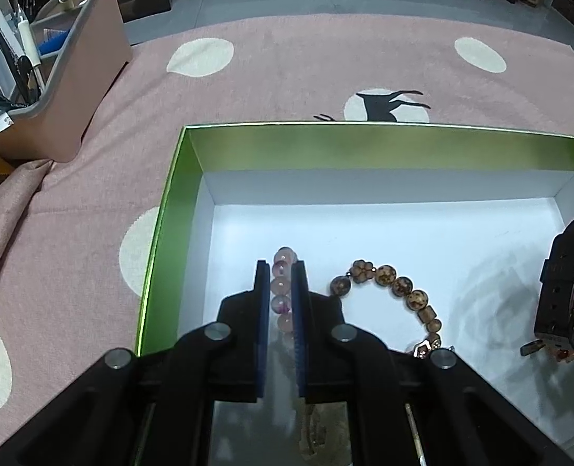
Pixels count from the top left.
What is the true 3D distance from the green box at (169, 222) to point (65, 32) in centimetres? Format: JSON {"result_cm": 25.6}
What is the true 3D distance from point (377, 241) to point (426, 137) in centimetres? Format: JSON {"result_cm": 7.2}
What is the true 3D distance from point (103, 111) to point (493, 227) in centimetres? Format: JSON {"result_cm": 34.5}
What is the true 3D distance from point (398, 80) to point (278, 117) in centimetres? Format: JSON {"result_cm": 12.4}
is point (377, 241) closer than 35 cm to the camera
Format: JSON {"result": true}
